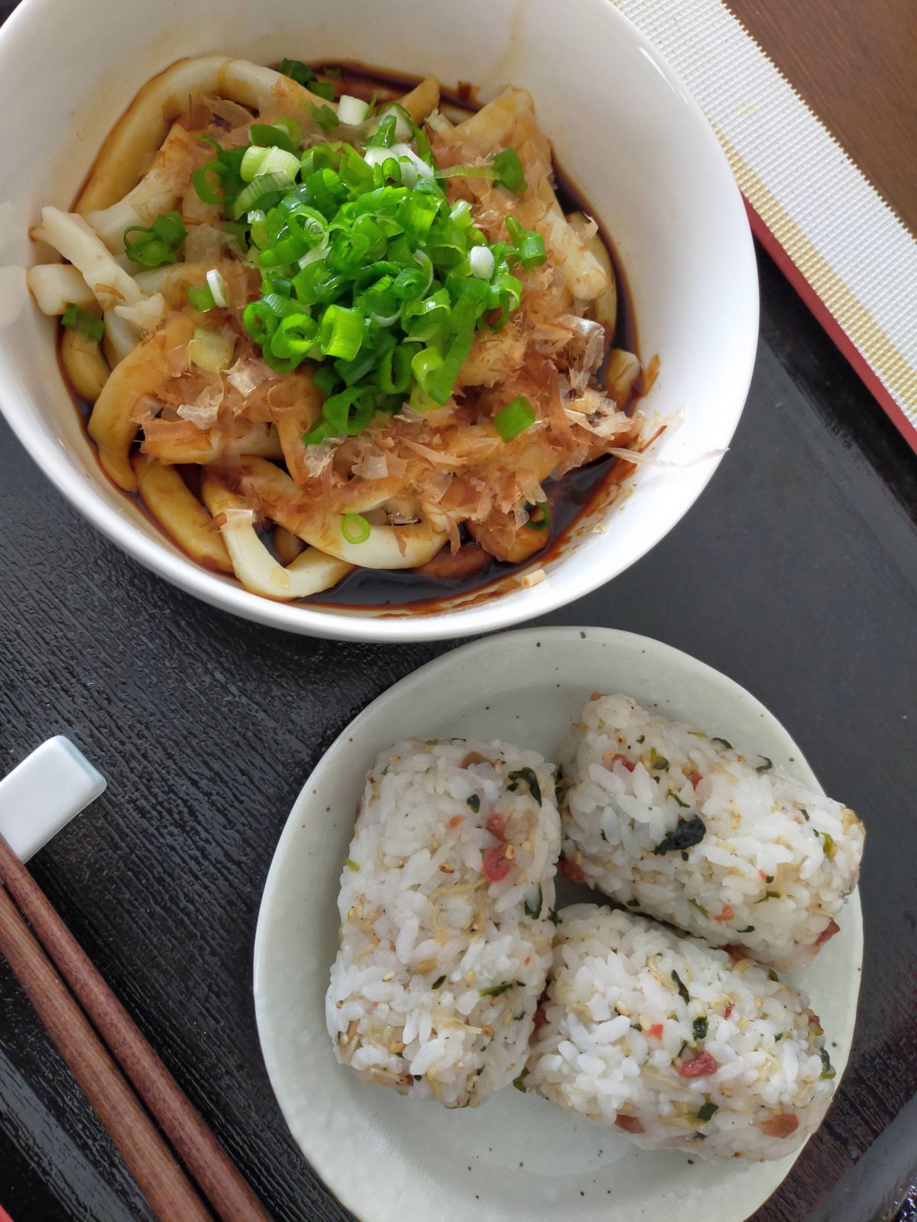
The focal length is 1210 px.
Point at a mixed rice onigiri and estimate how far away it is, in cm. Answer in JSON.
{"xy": [446, 919], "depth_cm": 25.4}
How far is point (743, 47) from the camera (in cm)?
29.3
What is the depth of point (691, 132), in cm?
22.6
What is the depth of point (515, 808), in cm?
25.9
